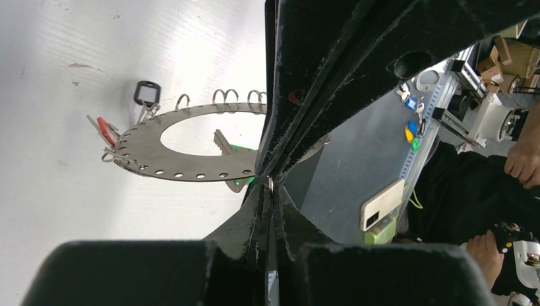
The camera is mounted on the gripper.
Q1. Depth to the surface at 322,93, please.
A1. 88 millimeters

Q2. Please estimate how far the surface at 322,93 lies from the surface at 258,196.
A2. 53 millimeters

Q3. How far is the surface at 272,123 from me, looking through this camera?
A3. 104 millimeters

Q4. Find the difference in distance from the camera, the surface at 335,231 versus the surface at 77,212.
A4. 324 millimeters

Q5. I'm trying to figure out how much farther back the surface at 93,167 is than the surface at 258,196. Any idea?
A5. 176 millimeters

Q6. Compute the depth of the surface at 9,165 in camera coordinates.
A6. 255 millimeters

